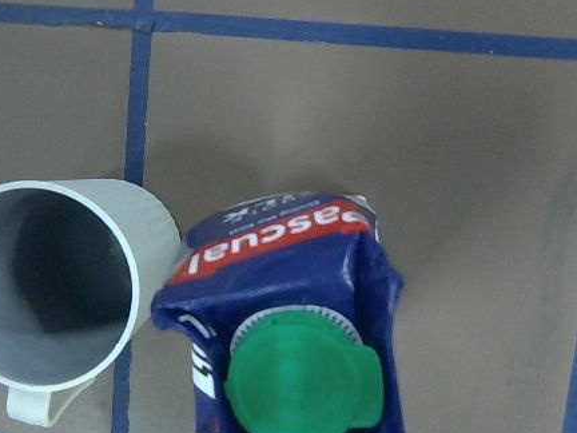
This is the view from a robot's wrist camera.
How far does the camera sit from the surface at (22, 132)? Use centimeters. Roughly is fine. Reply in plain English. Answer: The estimated depth of the surface at (22, 132) from the camera is 32 cm.
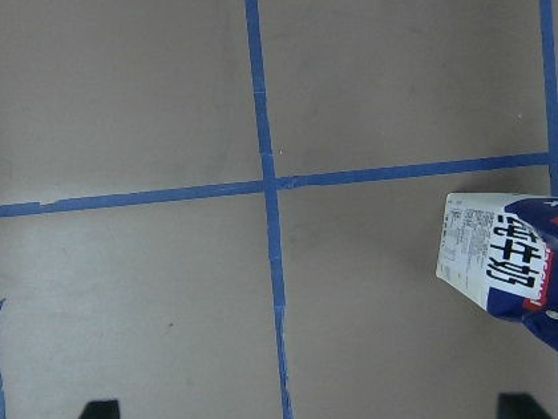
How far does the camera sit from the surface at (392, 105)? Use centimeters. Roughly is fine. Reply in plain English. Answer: The estimated depth of the surface at (392, 105) from the camera is 51 cm.
